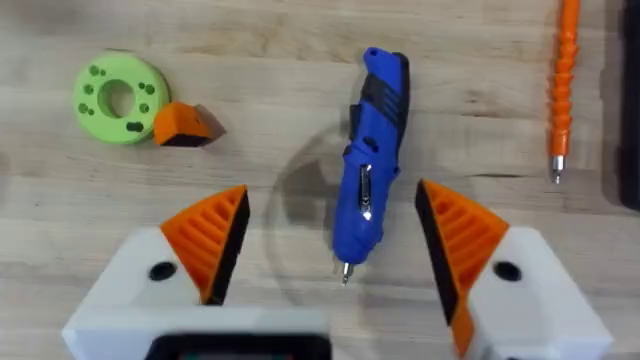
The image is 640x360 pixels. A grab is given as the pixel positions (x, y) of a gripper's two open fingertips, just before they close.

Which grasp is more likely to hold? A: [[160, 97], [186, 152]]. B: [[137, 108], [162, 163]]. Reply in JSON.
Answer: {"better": "A", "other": "slips"}

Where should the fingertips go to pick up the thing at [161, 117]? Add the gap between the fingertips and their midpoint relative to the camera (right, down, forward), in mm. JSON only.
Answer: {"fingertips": [[138, 129], [216, 122]], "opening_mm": 69, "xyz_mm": [-128, -43, 319]}

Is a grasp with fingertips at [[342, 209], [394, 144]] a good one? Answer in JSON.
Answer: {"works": false, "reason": "too_narrow"}

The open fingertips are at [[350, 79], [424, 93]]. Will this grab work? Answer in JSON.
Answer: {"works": false, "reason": "off_balance"}

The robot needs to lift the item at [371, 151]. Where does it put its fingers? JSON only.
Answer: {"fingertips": [[331, 169], [407, 179]]}

